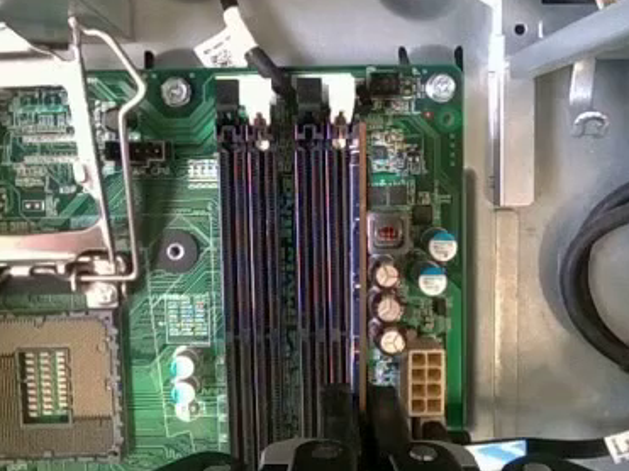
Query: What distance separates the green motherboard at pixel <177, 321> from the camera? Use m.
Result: Roughly 0.187 meters from the viewpoint.
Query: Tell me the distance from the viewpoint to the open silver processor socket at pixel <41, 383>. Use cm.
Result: 18.6 centimeters, roughly.
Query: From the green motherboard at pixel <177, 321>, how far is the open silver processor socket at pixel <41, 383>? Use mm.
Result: roughly 42 millimeters
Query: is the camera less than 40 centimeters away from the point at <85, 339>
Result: yes
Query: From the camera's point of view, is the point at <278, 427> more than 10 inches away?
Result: no
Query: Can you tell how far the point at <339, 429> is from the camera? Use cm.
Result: Maybe 14.4 centimeters.
